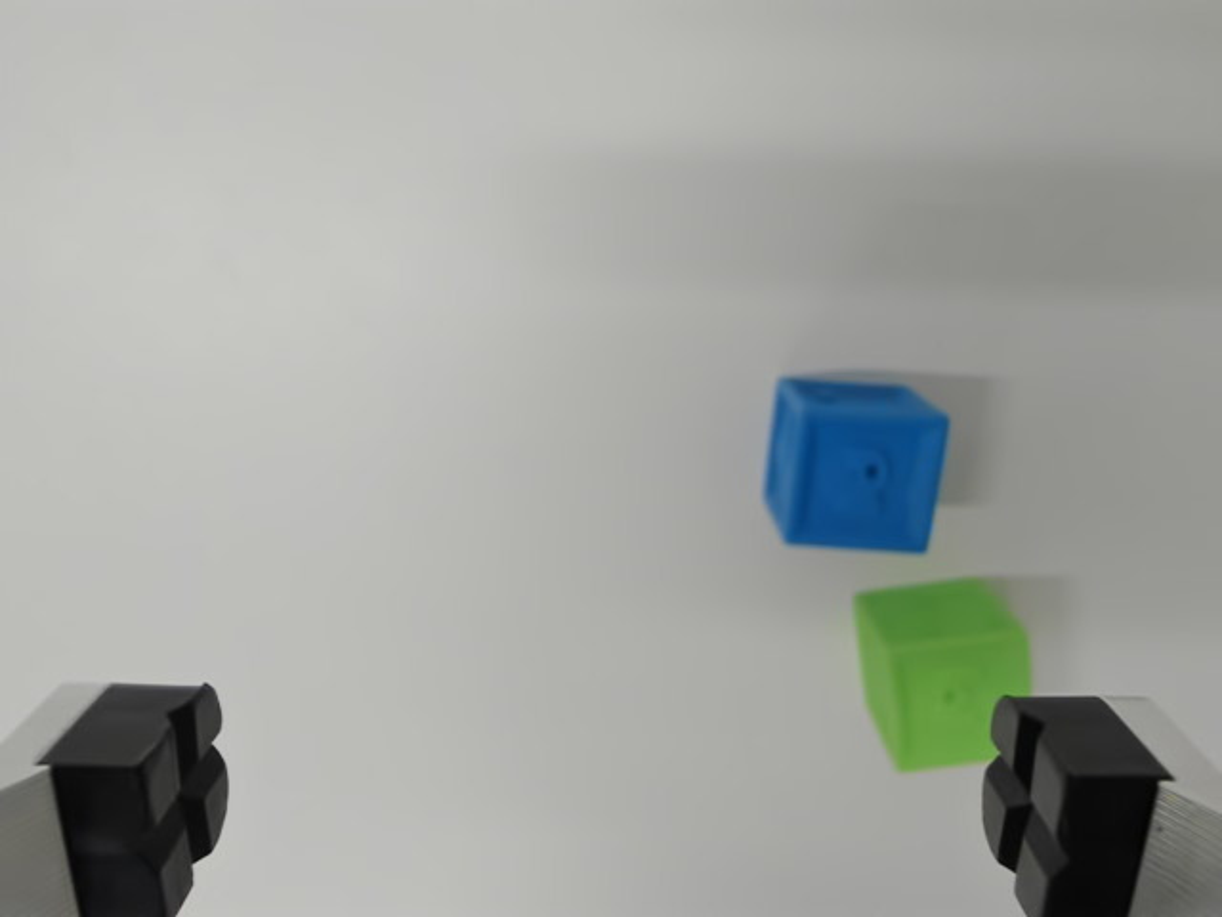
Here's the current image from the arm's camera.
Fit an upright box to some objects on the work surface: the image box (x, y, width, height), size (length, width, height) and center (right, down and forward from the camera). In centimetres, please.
blue cube: [766, 378, 183, 174]; [5.8, 5.7, 5.2]; [9.2, -0.1, 38.0] cm
green cube: [855, 579, 176, 193]; [5.8, 5.8, 5.3]; [13.4, 8.7, 40.2] cm

